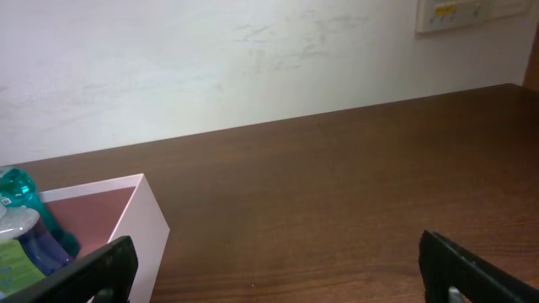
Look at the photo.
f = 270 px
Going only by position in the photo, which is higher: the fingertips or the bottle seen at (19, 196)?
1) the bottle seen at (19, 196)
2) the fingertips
1
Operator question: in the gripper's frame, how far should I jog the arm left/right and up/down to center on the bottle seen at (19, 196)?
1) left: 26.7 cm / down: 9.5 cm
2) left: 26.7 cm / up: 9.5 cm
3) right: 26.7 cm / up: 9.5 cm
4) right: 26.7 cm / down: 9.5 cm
1
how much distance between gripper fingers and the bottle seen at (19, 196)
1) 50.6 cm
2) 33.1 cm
2
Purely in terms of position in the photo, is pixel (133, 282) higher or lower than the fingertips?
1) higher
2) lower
2
